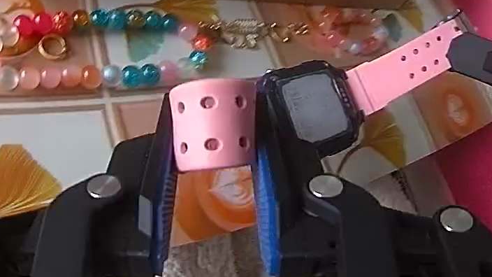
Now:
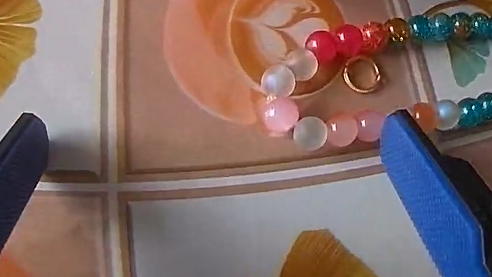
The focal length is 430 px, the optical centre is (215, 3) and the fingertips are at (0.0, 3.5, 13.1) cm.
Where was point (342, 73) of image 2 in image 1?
[38, 44]
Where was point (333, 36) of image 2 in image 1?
[32, 19]
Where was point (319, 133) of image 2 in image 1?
[12, 78]
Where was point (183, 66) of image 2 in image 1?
out of view
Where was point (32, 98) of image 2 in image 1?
out of view
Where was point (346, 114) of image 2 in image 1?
[33, 67]
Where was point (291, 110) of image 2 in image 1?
out of view
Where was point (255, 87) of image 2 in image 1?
out of view
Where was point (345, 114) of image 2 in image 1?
[32, 67]
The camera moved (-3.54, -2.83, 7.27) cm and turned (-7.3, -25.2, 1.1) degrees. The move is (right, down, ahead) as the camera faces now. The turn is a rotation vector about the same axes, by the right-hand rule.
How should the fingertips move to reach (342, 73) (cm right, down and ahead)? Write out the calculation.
In image 1: (38, 44)
Lens distortion: too large to triangulate
Estimated depth ≈ 13.6 cm
Right of the camera ≈ 4.2 cm
Down from the camera ≈ 2.3 cm
From the fingertips = (right, down, depth) − fingertips = (4.2, 2.3, 13.6) − (0.0, 3.5, 13.1) = (4.2, -1.2, 0.5) cm
Would closing now pinch that exact spot? maybe
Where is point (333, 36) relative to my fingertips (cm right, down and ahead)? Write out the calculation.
In image 1: (32, 19)
Lens distortion: too large to triangulate
Estimated depth ≈ 13.6 cm
Right of the camera = (x − centre x) × depth ÷ focal length = (333 − 215) × 13.6 ÷ 430 = 3.7 cm
Down from the camera = (y − centre y) × depth ÷ focal length = (36 − 3) × 13.6 ÷ 430 = 1.0 cm
From the fingertips = (right, down, depth) − fingertips = (3.7, 1.0, 13.6) − (0.0, 3.5, 13.1) = (3.7, -2.5, 0.5) cm
Would closing now pinch that exact spot? no
